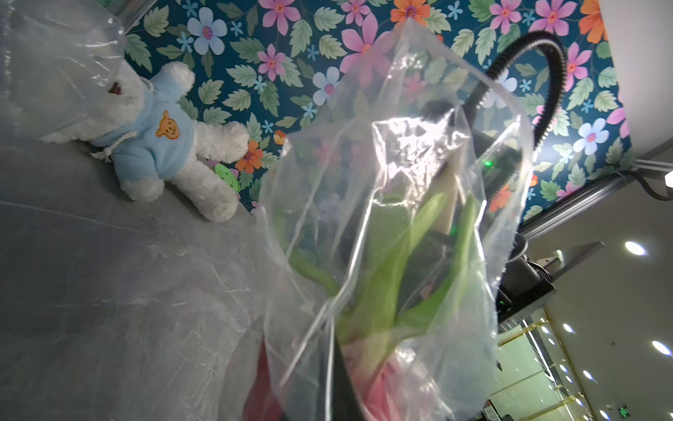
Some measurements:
### Does the TCP fall short of the teddy bear seen at (150, 139) after 10 cm along its heading?
yep

### Is the target, the teddy bear seen at (150, 139), left or right of where the fingers are? Use a full sentence.
In this image, the teddy bear seen at (150, 139) sits on the gripper's left.

### What vertical correction in the tool frame aligns the tool tip with the teddy bear seen at (150, 139) (cm)? Use a full sentence.
In the end effector frame, the vertical misalignment between the approach axis and the teddy bear seen at (150, 139) is 2.5 cm up.

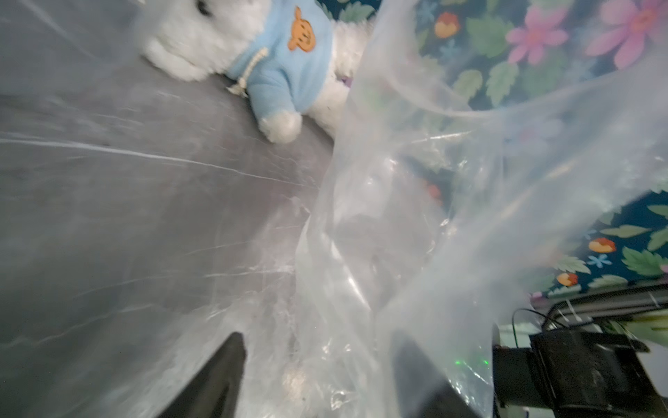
### Does the TCP fall short of the white teddy bear seen at (275, 44) after 30 cm along its heading?
nope

### Is the target, the white teddy bear seen at (275, 44), left or right of where the fingers are? Use a full sentence.
In this image, the white teddy bear seen at (275, 44) sits on the gripper's left.

### What vertical correction in the tool frame aligns the tool tip with the white teddy bear seen at (275, 44) (cm)? Use a full sentence.
In the end effector frame, the vertical misalignment between the approach axis and the white teddy bear seen at (275, 44) is 12.2 cm up.

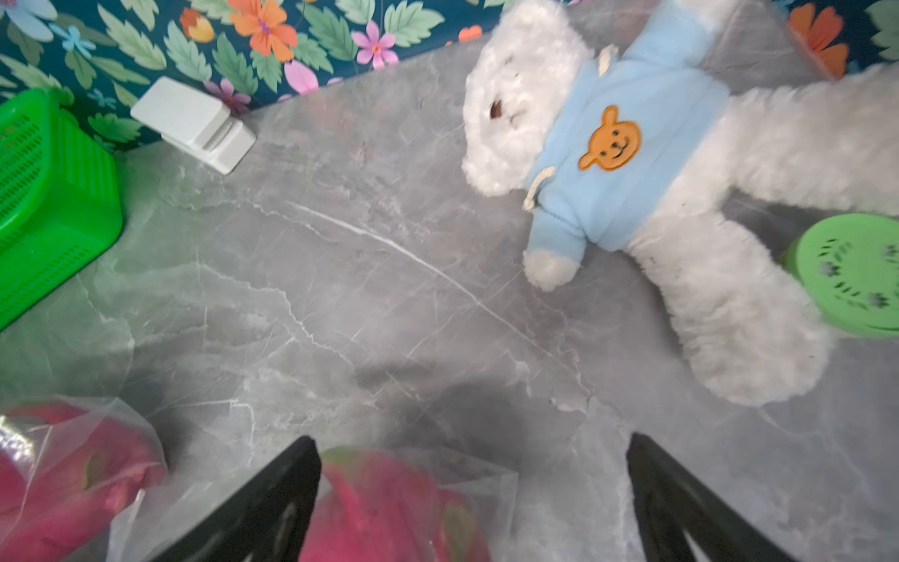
### Does the TCP fall short of the white teddy bear seen at (629, 141) after 9 cm along its heading?
yep

### Is the target, the white teddy bear seen at (629, 141), left or right of where the fingers are? Use a full sentence.
In this image, the white teddy bear seen at (629, 141) sits on the gripper's right.

### What vertical correction in the tool frame aligns the tool tip with the white teddy bear seen at (629, 141) (cm)? Use a full sentence.
In the end effector frame, the vertical misalignment between the approach axis and the white teddy bear seen at (629, 141) is 6.9 cm up.

